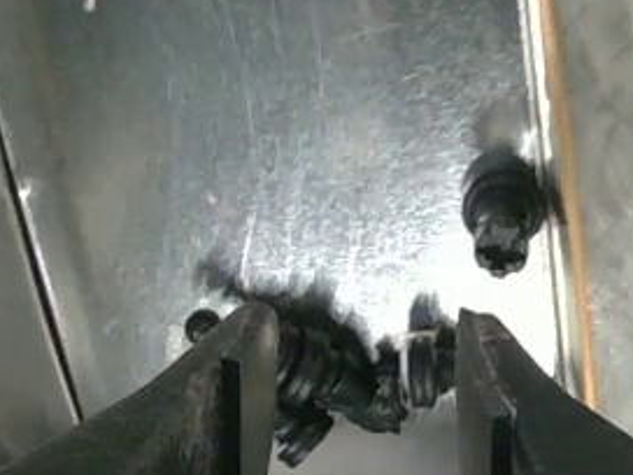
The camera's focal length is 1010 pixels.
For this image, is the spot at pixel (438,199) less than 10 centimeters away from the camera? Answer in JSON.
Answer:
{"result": false}
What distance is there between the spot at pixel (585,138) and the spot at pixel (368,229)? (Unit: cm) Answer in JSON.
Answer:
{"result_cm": 5.0}
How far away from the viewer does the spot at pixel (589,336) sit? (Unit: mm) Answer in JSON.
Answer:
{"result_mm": 224}
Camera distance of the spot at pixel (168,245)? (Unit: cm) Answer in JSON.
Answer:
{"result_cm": 22.9}
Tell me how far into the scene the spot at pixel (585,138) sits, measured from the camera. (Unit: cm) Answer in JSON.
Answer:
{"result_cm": 20.8}
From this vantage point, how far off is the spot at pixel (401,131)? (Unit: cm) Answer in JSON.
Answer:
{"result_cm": 21.2}
